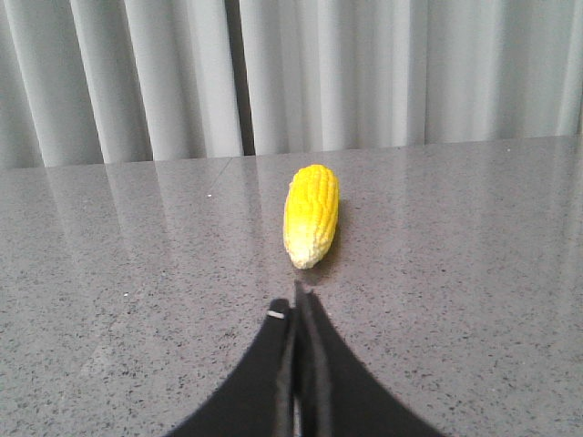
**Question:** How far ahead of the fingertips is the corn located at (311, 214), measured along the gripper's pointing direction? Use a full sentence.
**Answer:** To be level with the corn located at (311, 214), the gripper must still advance 0.244 meters.

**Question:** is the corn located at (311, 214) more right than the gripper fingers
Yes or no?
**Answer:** Yes.

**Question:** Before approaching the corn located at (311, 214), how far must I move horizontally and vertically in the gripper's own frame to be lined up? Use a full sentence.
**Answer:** To center the corn located at (311, 214) on the tool axis, the gripper moves 0.014 meters to the right and 0.063 meters down.

